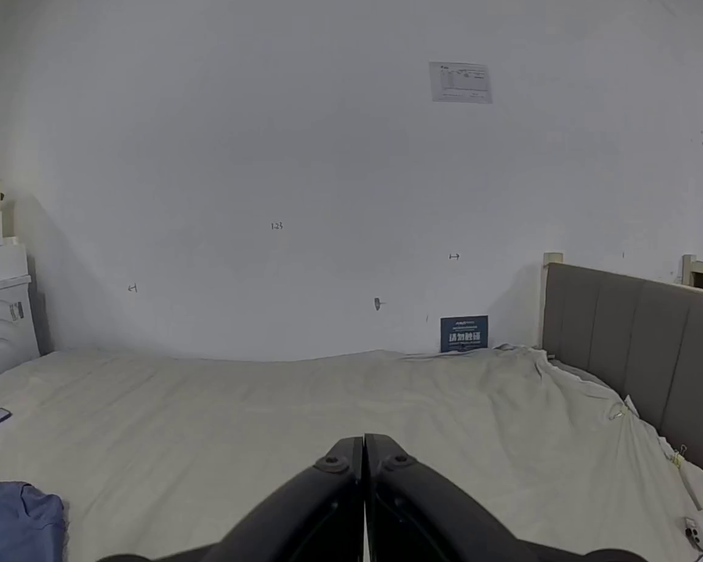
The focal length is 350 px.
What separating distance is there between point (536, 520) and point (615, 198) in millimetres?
1272

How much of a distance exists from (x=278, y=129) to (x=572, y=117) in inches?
43.98

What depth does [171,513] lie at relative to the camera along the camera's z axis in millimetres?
423

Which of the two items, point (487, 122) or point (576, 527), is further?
point (487, 122)

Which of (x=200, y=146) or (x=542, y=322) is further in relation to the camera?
(x=200, y=146)

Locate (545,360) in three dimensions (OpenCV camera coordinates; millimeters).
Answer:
(556, 228, 876)

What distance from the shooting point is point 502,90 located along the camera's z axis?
107.7 cm

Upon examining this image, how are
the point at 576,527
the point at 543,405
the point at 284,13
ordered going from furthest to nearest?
the point at 284,13
the point at 543,405
the point at 576,527

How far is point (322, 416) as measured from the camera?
0.750 meters

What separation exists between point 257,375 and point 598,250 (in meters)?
1.328

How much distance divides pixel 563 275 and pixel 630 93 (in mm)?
969

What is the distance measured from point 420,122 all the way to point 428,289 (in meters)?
0.589

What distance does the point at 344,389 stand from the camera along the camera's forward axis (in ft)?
2.941

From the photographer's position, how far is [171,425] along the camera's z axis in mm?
696

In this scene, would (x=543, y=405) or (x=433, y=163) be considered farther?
(x=433, y=163)

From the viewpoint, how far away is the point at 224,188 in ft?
3.856

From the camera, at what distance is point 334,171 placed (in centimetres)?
115.0

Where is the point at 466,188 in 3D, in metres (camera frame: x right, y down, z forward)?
(0.397, -0.326, 1.135)

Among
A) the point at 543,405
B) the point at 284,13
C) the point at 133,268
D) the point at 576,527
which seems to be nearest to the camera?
the point at 576,527

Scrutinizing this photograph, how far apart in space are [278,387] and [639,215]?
1.521 meters

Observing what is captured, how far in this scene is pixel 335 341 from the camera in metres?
1.223

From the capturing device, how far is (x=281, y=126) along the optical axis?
44.73 inches

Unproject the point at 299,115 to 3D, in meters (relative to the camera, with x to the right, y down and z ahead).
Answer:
(-0.188, -0.582, 1.128)
